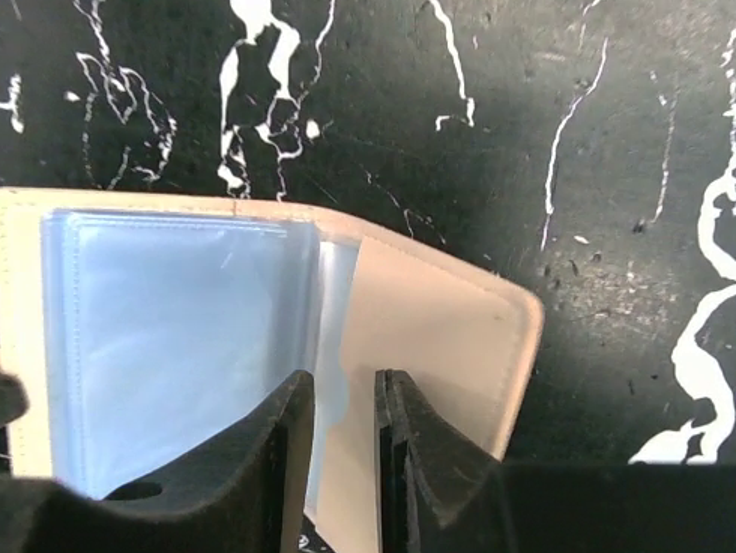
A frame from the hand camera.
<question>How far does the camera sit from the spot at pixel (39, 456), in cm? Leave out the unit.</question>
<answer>16.0</answer>
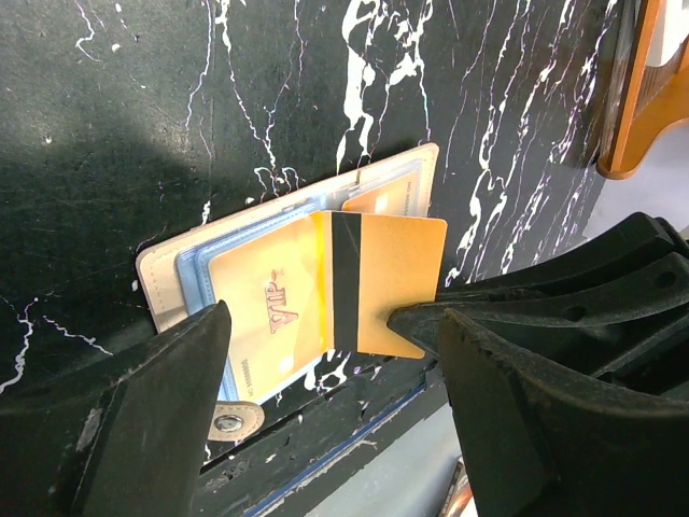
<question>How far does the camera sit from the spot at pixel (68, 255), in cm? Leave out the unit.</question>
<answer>12.2</answer>
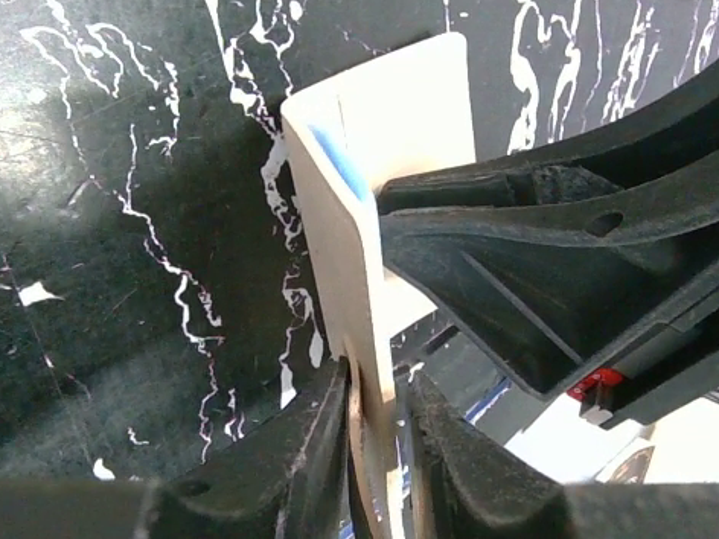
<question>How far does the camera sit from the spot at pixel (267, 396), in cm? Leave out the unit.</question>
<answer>20.3</answer>
